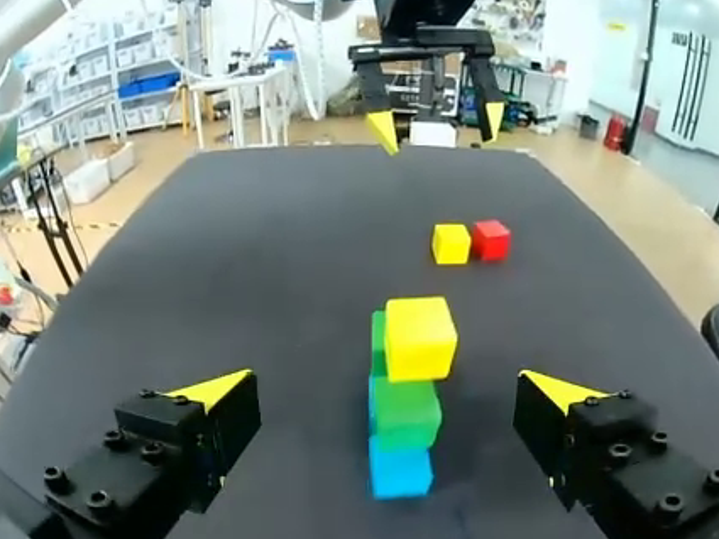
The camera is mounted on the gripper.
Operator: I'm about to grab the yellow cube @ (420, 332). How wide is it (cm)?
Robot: 3.2
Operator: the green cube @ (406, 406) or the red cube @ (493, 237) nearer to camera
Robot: green cube
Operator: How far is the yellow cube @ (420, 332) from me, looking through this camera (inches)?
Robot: 6.3
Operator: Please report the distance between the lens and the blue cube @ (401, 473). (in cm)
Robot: 15.7
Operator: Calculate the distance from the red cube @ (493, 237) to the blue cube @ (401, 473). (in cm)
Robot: 25.3
